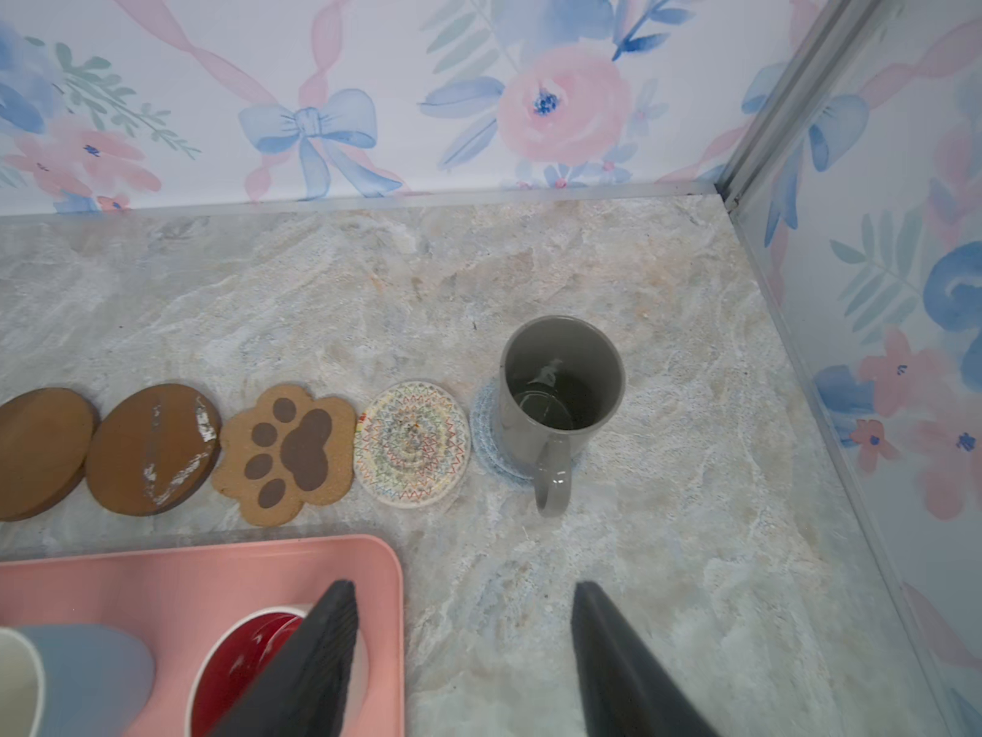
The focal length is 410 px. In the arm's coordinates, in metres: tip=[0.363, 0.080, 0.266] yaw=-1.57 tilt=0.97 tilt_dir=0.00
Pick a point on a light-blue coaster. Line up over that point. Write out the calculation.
Light-blue coaster: at (483, 419)
Spot straight below the gripper: (470, 610)
Offset right in the image ≈ 0.011 m
Offset up in the image ≈ 0.145 m
Image right, in the arm's axes = (cos(yaw), sin(yaw)) = (cos(-1.57), sin(-1.57)) = (0.001, -1.000)
Image up, in the arm's axes = (-sin(yaw), cos(yaw)) = (1.000, 0.001)
Move = offset right × image right + offset up × image up = 0.011 × (0.001, -1.000) + 0.145 × (1.000, 0.001) = (0.145, -0.011) m
Goal = tip + move = (0.363, 0.080) + (0.145, -0.011) = (0.508, 0.069) m
Distance to move = √(0.145² + (-0.011)²) = 0.145 m
Lined up to begin with (within 0.02 m)? 0.145 ≥ 0.02, so no
